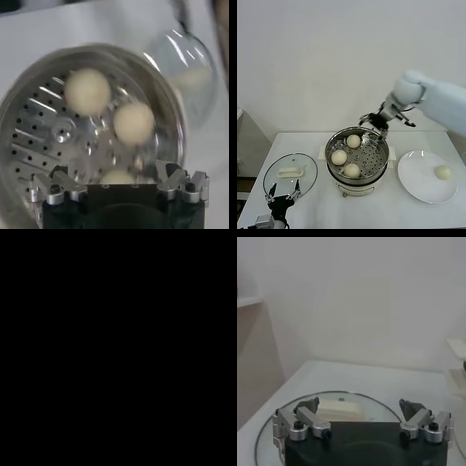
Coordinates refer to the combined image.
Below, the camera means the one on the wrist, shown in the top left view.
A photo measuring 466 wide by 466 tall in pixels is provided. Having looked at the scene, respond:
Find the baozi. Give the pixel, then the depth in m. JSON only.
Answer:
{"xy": [87, 91], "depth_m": 0.304}

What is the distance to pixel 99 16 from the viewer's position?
1.685 ft

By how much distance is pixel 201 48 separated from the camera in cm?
65.5

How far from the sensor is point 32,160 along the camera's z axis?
1.021ft

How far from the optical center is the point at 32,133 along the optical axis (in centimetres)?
31.0

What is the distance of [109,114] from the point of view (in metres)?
0.36

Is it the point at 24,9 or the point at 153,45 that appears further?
the point at 24,9

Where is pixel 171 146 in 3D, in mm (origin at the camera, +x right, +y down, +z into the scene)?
(101, 57, 369)

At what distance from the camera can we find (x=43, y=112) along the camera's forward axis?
0.32m

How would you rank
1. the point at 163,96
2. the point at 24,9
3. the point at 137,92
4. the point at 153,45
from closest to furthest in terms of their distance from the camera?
1. the point at 163,96
2. the point at 137,92
3. the point at 153,45
4. the point at 24,9

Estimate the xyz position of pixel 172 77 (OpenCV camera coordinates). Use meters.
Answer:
(0.170, -0.109, 0.612)

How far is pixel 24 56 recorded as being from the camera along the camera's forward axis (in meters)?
0.44

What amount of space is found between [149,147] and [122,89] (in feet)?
0.40

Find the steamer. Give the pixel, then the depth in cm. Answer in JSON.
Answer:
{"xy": [24, 143], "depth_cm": 30.5}

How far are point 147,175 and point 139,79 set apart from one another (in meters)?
0.18

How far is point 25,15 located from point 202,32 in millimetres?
525

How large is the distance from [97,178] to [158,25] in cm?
45.8

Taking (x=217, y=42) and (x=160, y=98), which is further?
(x=217, y=42)

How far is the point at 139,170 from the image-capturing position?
392 millimetres
